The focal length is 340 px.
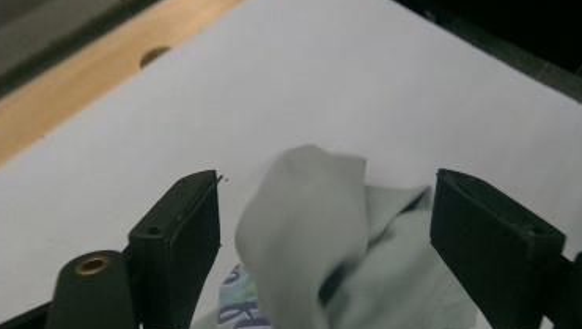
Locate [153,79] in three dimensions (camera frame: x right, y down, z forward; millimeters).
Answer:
(-144, -89, 357)

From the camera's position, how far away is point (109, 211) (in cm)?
29.1

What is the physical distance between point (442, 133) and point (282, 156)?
0.156 m

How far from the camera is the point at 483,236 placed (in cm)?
8.0

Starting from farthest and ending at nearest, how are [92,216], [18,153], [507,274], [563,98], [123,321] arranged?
[563,98]
[18,153]
[92,216]
[507,274]
[123,321]

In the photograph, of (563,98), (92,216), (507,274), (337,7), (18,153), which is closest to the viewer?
(507,274)

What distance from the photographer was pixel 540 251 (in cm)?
6.7

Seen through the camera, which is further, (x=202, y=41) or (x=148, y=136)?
(x=202, y=41)

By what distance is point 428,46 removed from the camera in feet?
1.250

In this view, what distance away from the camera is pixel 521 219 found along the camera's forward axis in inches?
2.88

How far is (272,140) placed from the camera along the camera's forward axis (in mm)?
325

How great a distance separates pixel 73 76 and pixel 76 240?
204 millimetres

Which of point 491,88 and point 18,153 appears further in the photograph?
point 491,88

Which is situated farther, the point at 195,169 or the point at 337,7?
the point at 337,7

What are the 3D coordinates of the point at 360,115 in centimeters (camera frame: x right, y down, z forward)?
(6.9, -4.8, 33.9)

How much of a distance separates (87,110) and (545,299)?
0.379 metres

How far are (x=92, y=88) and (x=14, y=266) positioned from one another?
19.8cm

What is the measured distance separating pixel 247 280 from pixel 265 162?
0.105 metres

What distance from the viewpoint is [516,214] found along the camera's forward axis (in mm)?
75

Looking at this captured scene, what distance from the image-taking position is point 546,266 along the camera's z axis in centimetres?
6.7

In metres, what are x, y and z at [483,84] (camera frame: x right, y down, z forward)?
(0.201, -0.084, 0.357)

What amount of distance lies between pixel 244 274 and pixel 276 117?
15.1 cm

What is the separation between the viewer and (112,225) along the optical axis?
286mm
